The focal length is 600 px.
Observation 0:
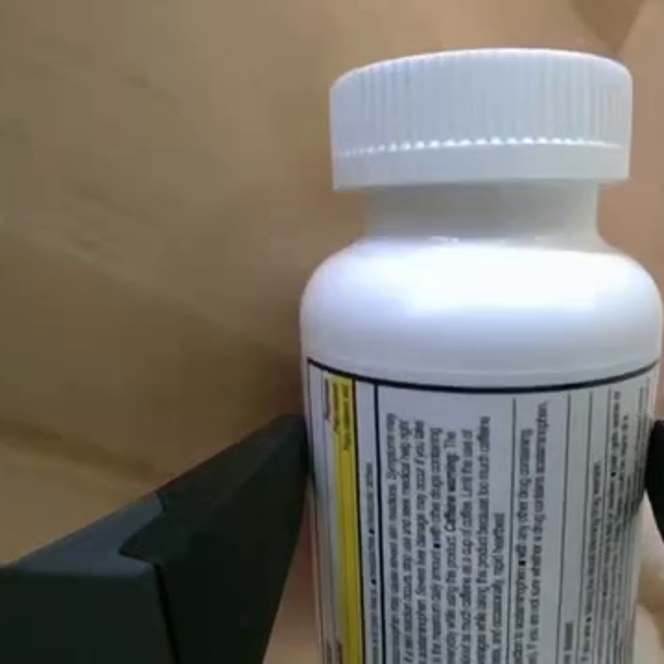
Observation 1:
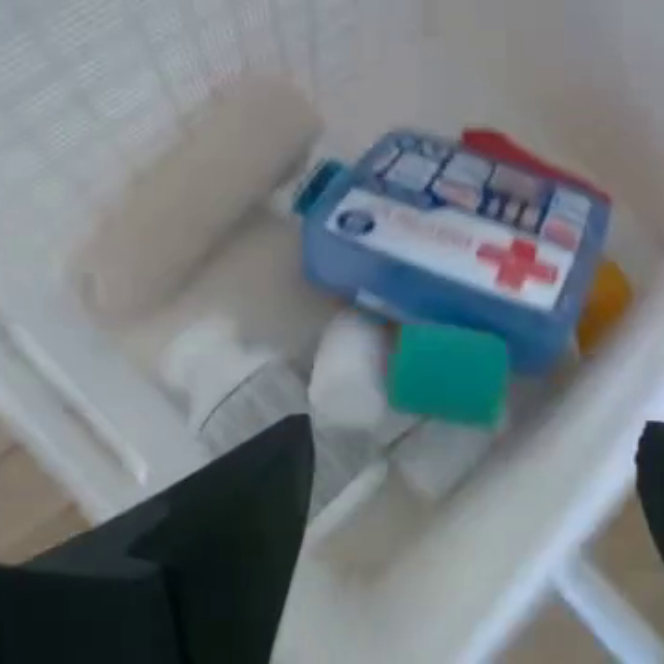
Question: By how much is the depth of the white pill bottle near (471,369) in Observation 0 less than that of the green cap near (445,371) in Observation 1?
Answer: 8.9 inches

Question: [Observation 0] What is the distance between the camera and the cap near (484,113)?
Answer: About 3.1 inches

